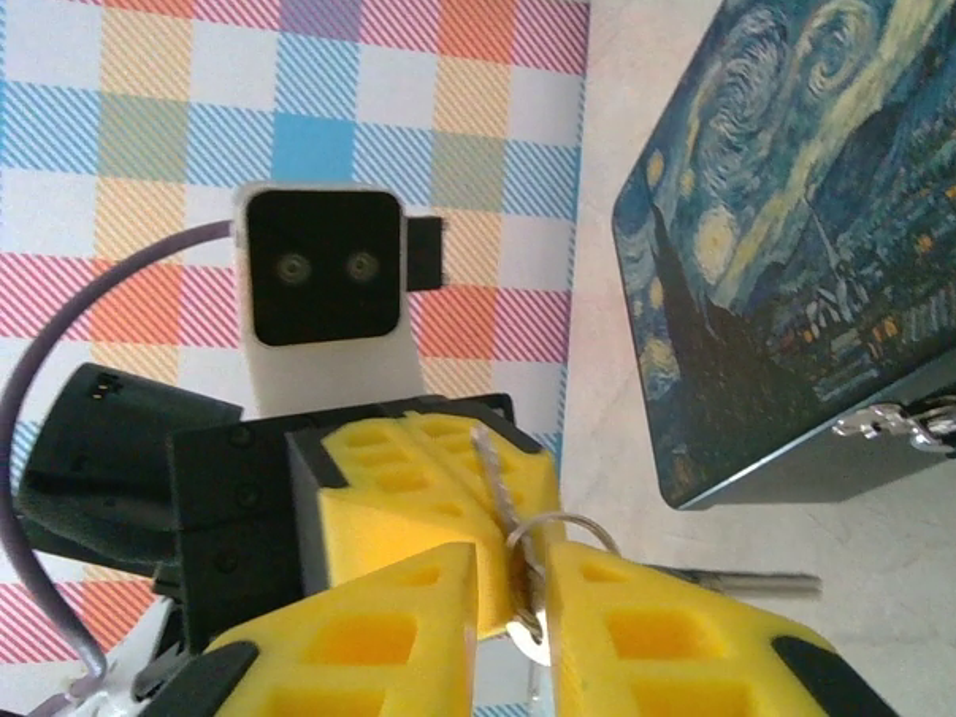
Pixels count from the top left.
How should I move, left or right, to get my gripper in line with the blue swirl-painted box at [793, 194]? Right.
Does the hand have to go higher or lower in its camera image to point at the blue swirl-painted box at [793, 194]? Up.
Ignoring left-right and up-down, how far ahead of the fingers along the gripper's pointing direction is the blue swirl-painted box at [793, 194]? 13.9 centimeters.
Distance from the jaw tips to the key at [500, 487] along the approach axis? 2.3 centimeters.
